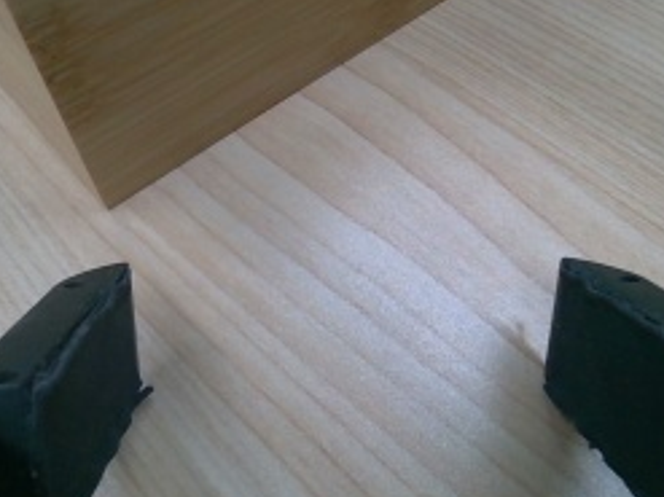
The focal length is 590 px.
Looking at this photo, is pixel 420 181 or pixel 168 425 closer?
pixel 168 425

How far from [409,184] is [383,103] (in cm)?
2.4

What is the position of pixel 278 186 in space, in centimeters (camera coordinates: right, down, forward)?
(-1.2, -1.3, 12.3)

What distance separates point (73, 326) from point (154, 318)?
0.041 metres

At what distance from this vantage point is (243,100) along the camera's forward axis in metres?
0.125

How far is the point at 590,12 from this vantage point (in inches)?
6.16

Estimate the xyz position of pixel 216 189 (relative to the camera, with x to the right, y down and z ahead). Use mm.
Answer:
(-24, -12, 122)

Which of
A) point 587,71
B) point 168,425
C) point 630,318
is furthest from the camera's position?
point 587,71

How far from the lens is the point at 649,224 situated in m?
0.123

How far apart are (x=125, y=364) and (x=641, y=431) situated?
0.222 feet

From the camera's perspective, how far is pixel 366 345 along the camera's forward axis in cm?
10.6

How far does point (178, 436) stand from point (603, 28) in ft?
0.463

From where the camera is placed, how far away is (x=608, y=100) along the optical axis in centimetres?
14.0

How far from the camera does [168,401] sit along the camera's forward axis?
0.099 m

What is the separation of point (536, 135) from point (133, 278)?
9.2 cm

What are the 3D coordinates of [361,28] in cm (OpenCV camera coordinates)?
(0.7, -5.2, 13.8)

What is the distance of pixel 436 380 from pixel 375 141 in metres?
0.055

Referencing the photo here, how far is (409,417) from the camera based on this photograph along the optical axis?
0.328 feet

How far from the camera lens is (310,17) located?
0.402 ft

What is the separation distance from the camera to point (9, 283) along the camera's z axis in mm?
108

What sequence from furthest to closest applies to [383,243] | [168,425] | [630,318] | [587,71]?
[587,71]
[383,243]
[168,425]
[630,318]

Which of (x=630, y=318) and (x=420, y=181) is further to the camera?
(x=420, y=181)
